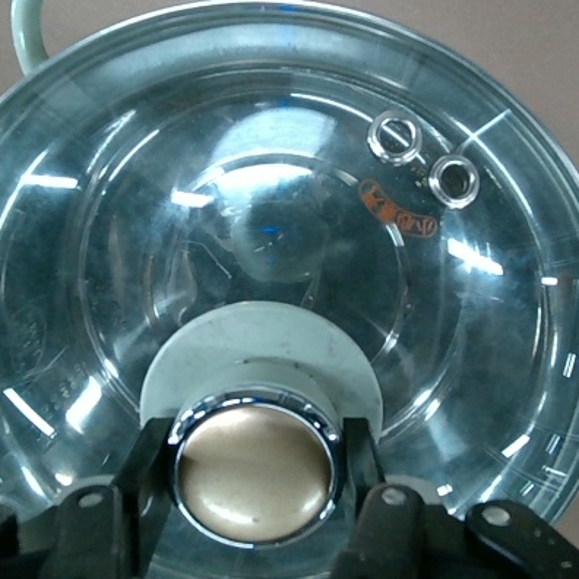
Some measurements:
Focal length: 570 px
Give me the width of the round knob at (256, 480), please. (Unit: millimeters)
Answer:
38 mm
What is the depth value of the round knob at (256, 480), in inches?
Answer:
5.5 in
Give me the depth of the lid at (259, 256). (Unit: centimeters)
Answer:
20.5 cm
